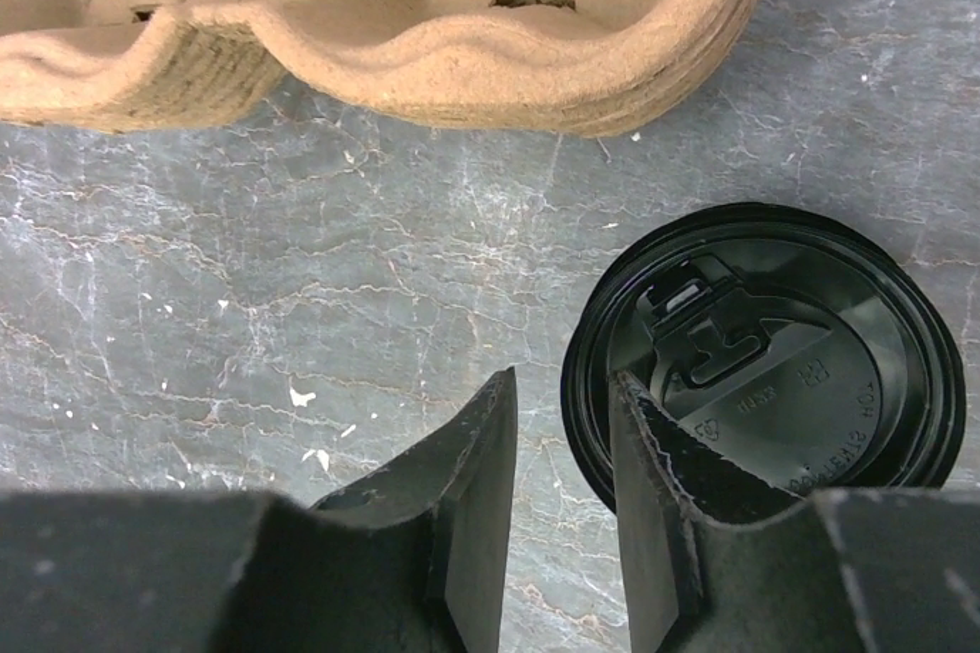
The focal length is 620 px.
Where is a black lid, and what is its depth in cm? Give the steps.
Position in the image: (758, 312)
Opposite edges: (565, 364), (951, 337)
Apparent span = √((951 − 565)² + (364 − 337)²) = 387 px
True span ≈ 9.3 cm
Distance from the camera = focal length × true span ÷ apparent span = 620 × 9.3 ÷ 387 = 14.9 cm
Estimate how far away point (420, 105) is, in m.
0.117
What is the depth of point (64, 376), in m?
0.259
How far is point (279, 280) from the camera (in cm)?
22.4
